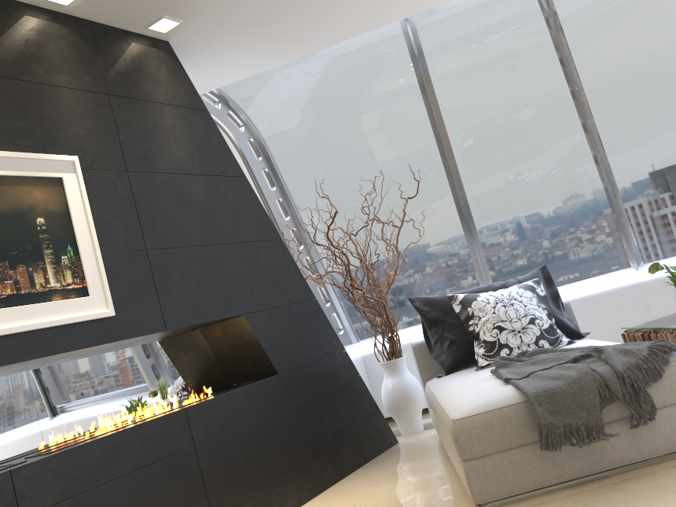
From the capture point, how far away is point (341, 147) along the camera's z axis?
247 inches

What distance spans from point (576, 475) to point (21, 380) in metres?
2.56

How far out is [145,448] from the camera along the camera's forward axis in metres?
3.29

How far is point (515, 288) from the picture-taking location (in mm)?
4553

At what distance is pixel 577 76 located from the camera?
5.80 metres

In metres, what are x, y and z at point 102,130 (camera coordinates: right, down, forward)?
(-1.23, -0.64, 3.62)

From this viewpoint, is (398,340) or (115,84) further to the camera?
(398,340)

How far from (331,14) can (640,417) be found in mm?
3029

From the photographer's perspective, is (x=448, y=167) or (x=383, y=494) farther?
(x=448, y=167)

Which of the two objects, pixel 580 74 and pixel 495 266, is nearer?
pixel 580 74

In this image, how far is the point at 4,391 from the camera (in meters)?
3.20

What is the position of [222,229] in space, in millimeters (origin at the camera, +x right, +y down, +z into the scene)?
(-692, -142, 4187)

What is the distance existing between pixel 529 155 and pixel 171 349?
359 cm

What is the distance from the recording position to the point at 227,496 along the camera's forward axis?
363 cm

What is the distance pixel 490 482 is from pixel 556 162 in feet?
12.1

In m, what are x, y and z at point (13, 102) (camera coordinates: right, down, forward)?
(-1.50, -0.70, 3.21)

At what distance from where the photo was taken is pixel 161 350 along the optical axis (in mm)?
4028

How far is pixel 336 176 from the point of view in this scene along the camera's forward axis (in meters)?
6.34

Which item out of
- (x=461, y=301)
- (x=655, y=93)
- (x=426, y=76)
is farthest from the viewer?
(x=426, y=76)

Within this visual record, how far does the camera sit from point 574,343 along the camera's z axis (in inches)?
170

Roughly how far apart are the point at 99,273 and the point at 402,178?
3.49m

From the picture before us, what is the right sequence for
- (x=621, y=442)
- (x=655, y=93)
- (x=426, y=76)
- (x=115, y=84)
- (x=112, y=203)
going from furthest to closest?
(x=426, y=76)
(x=655, y=93)
(x=115, y=84)
(x=112, y=203)
(x=621, y=442)

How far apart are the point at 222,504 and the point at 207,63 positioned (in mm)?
2845
